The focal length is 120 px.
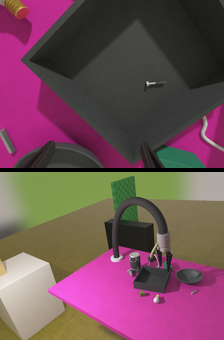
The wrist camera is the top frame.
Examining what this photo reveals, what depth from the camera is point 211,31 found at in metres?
0.138

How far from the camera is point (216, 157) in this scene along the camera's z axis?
0.699ft

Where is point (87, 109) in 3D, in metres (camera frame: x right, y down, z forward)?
(-0.029, 0.030, 0.146)

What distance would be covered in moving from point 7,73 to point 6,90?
0.026 meters

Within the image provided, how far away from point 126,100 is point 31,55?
0.127m

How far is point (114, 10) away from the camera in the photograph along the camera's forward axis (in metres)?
0.146

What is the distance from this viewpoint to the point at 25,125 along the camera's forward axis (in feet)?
0.615

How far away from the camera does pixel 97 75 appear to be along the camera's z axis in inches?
6.56

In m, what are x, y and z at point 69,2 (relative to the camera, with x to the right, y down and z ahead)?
(-0.051, -0.097, 0.146)

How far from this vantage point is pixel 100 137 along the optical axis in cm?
19.7

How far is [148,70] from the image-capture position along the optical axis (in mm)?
167

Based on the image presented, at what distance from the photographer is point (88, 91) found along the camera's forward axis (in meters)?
0.172

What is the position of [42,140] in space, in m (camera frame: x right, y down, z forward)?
(-0.112, 0.091, 0.196)

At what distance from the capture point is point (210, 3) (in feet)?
0.380

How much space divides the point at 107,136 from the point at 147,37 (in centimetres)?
13.1

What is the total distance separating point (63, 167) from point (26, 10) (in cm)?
23.5

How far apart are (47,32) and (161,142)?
0.550 feet
